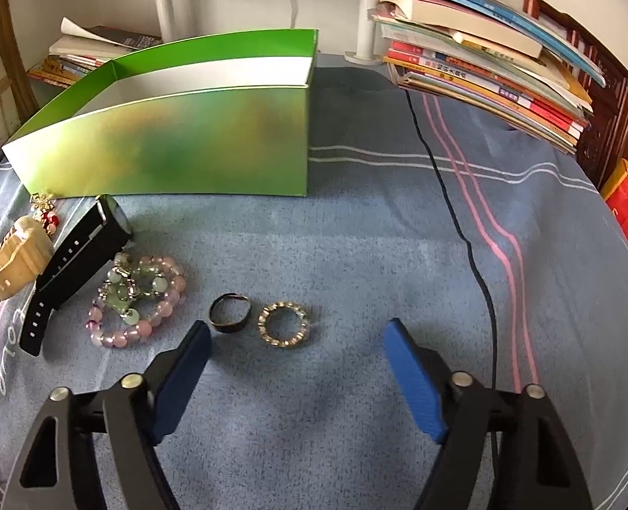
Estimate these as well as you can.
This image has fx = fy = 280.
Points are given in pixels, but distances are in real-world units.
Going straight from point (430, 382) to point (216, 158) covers 15 cm.
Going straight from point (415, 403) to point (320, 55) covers 51 cm.
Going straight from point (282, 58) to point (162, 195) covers 21 cm.
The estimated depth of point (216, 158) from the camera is 15 cm.
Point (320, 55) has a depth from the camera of 40 cm.
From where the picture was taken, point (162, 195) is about 17 cm away.
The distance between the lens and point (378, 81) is 29 cm.
